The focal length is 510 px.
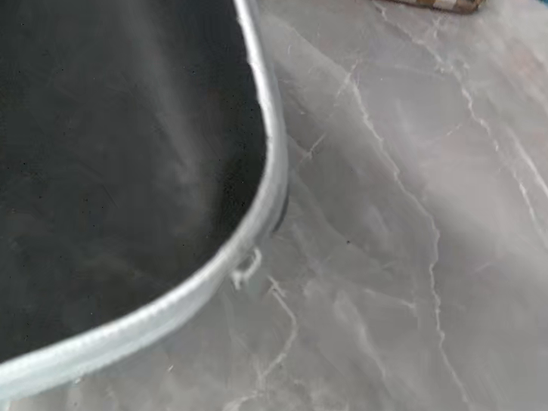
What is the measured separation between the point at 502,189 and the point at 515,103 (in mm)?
91

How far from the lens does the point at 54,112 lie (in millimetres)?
95

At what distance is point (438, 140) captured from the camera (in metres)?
0.358

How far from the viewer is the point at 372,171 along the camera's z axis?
0.338 meters

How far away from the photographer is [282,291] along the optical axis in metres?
0.284

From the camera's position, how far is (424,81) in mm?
394

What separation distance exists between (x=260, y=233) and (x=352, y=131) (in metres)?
0.279

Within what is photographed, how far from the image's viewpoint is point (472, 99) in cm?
38.6

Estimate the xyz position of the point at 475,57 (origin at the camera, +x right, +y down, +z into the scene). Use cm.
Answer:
(17.4, -11.8, 41.6)

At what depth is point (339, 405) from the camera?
250mm

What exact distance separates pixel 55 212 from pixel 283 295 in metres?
0.200

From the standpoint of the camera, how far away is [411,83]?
39.3cm

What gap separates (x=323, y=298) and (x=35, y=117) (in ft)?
0.690

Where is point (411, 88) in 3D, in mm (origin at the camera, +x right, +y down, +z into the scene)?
(111, -87, 389)

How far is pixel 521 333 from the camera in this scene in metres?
0.275

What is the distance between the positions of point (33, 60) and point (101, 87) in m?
0.014

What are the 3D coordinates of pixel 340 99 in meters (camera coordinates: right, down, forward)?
(0.053, -0.075, 0.377)
